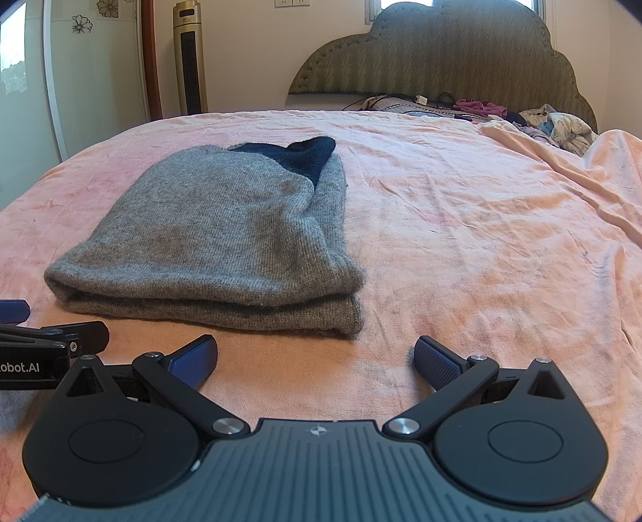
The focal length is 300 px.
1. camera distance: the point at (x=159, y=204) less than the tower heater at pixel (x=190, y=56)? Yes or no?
Yes
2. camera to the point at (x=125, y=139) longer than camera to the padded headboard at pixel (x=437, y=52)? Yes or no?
No
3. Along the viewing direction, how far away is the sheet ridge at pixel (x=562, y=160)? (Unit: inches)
15.6 in
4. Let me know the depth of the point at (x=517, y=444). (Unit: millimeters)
43 mm
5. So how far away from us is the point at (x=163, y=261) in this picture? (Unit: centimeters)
16.7 cm
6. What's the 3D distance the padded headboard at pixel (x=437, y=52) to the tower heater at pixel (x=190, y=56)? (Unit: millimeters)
1154 mm
